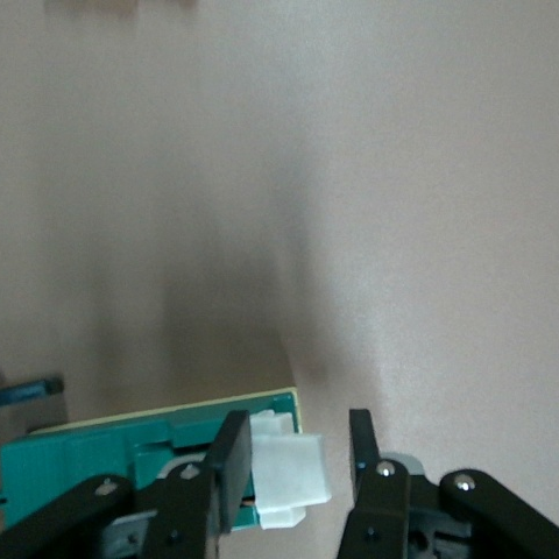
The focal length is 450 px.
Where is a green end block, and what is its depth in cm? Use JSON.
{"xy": [47, 462], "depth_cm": 17.7}
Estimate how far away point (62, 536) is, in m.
0.097
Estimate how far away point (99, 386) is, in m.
0.211
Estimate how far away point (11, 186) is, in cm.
21.7
